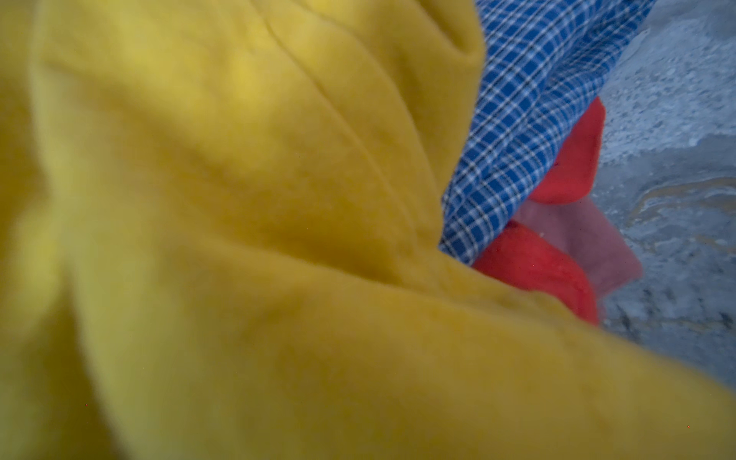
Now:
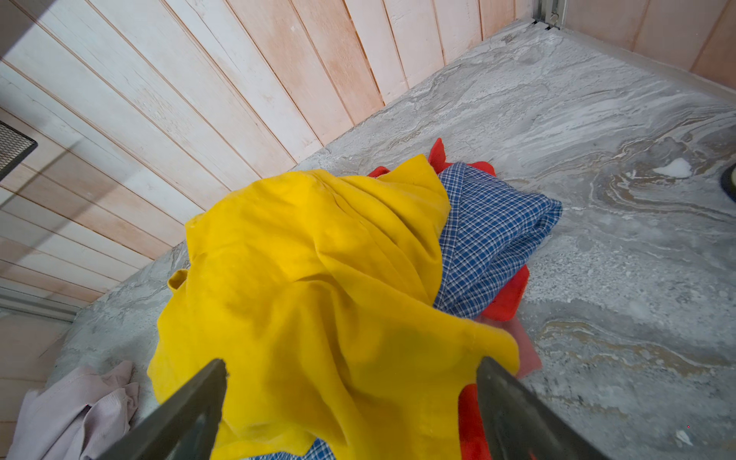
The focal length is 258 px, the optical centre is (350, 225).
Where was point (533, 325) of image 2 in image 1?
[615, 203]
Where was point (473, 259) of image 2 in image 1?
[509, 81]
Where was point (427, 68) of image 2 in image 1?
out of view
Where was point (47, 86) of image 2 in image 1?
out of view
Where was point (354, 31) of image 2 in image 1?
out of view
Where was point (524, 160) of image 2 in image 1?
out of view
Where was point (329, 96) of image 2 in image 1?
out of view
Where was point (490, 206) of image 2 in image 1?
out of view
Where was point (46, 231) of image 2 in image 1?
out of view
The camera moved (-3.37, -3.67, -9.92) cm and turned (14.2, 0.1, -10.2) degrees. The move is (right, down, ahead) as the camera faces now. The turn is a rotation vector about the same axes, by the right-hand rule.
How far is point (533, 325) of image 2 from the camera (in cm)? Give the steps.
Same point in image 1: (615, 203)
Lens distortion: small
Without the rotation = (615, 203) rotated by (-14.2, -0.1, 10.2) degrees = (617, 316)
Shift in x = 617 − 533 = 84 px
Pixels from centre = 617 − 350 = 267 px
Depth = (focal length × move right − pixels from centre × move ahead) / shift = (258 × (-3.37) − 267 × (-9.92)) / 84 = (-869.46 − (-2648.64)) / 84 = 1779.18 / 84 = 21.2 cm
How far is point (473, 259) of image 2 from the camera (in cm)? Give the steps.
Same point in image 1: (509, 81)
Lens distortion: small, but non-square pixels can throw off triangulation
Estimated depth ≈ 19.1 cm
